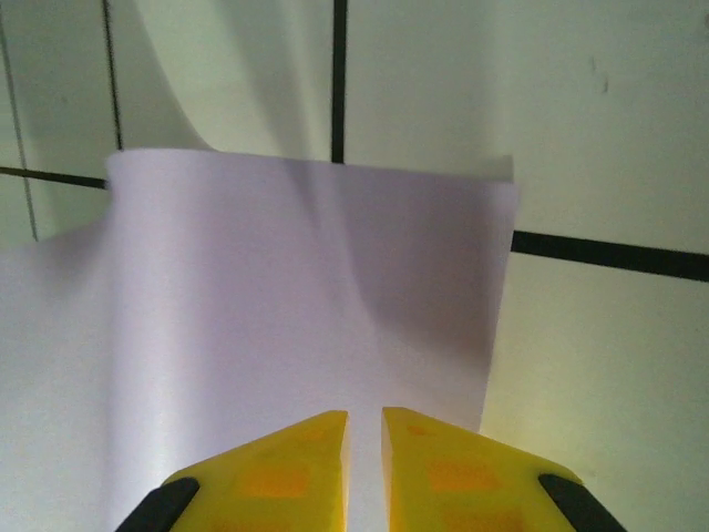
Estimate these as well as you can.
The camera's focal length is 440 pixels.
Of pixel column 186, row 50 and pixel column 667, row 326, the one with the larger depth is pixel column 186, row 50.
Of the two, pixel column 660, row 482 and pixel column 100, row 161, the farther is pixel column 100, row 161.
For pixel column 337, row 119 versus pixel column 655, row 43, closer to the camera is pixel column 655, row 43.
Relative to the camera, the white grid table at pixel column 598, row 145 sits at a depth of 7 centimeters.
From the white grid table at pixel column 598, row 145 to pixel column 699, row 426 it is 5 centimeters.
The straight-line distance between pixel column 337, row 119 and pixel column 186, row 50 is 6 centimeters.
Pixel column 699, row 426 lies at roughly 7 centimeters from the camera.
